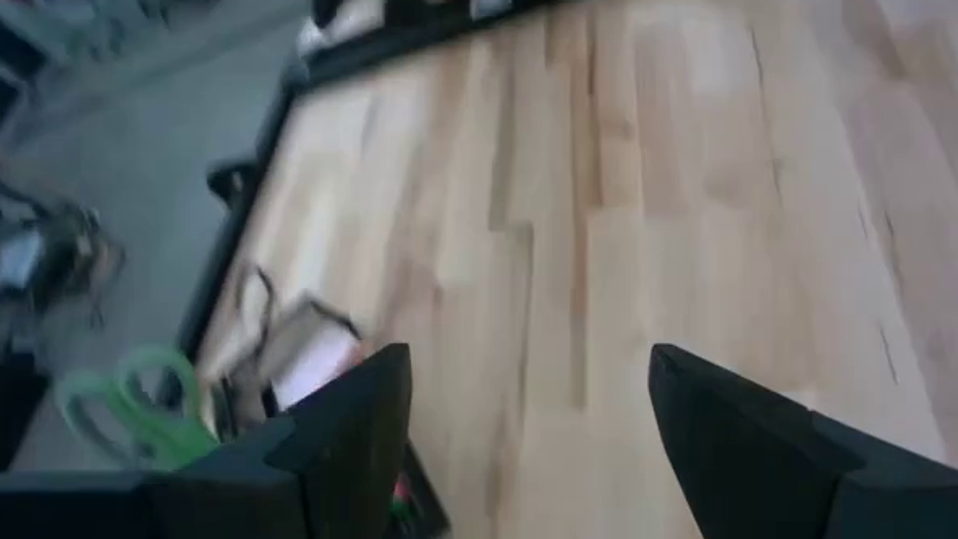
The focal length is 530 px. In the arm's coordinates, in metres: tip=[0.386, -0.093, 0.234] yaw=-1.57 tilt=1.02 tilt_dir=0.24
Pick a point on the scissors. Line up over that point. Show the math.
Scissors: at (123, 407)
Spot straight below the gripper: (662, 530)
Gap right in the image: about -0.287 m
Gap up in the image: about 0.064 m
Image right, in the arm's axes = (cos(yaw), sin(yaw)) = (cos(-1.57), sin(-1.57)) = (0.001, -1.000)
Image up, in the arm's axes = (-sin(yaw), cos(yaw)) = (1.000, 0.001)
Move = gap right * image right + gap up * image up = -0.287 * (0.001, -1.000) + 0.064 * (1.000, 0.001) = (0.064, 0.287) m
New position = tip + move = (0.386, -0.093) + (0.064, 0.287) = (0.450, 0.194) m
Length of the move = sqrt(0.064^2 + 0.287^2) = 0.294 m
Lined up already (within 0.02 m)? 0.294 >= 0.02, so no
